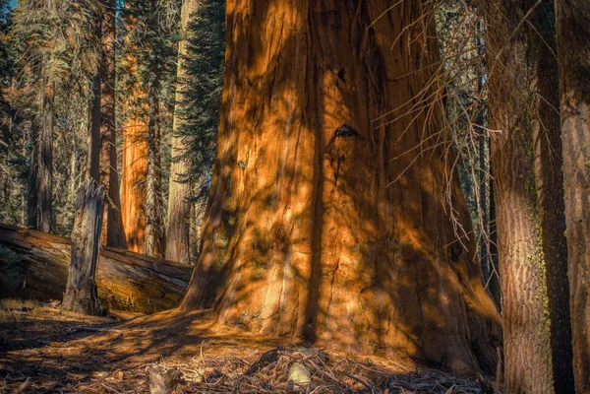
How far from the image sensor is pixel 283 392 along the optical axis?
14.1ft

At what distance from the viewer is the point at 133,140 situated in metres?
19.2

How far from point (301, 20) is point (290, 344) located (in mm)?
3125

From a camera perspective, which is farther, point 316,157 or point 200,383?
point 316,157

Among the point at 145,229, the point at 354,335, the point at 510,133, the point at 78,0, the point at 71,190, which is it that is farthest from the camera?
the point at 71,190

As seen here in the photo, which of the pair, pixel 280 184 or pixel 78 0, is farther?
pixel 78 0

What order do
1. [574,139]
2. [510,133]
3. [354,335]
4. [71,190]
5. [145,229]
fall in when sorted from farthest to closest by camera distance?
[71,190]
[145,229]
[354,335]
[510,133]
[574,139]

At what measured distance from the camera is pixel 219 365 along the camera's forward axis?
4.85 metres

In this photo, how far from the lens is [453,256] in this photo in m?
6.10

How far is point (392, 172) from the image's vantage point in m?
5.98

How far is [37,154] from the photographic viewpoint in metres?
17.5

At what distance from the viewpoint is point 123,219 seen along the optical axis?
746 inches

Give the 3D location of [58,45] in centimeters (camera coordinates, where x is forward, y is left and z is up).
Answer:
(1466, 559, 357)

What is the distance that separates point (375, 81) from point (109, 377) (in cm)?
360

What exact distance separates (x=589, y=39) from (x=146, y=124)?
17.5m

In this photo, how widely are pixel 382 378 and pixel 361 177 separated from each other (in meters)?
1.94

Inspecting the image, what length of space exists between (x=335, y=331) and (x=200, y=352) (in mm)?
1231

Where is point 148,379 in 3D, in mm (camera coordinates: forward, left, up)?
(4211, 992, -1239)

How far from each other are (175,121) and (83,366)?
14.4 meters

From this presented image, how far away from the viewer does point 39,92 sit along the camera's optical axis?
16.2 m

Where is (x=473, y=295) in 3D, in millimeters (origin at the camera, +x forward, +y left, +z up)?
(6137, -1766, -978)

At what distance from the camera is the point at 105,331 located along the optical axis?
20.2 ft

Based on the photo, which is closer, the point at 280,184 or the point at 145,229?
the point at 280,184
